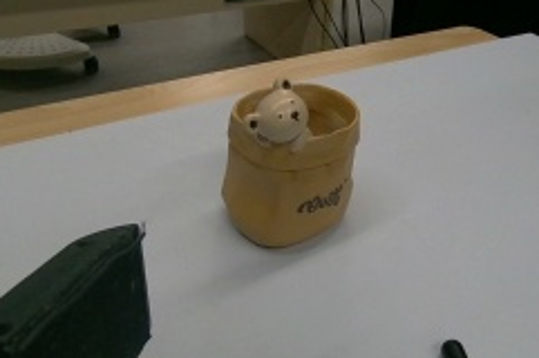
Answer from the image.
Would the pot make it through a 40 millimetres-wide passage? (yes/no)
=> No
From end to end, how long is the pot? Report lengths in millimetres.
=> 105 millimetres
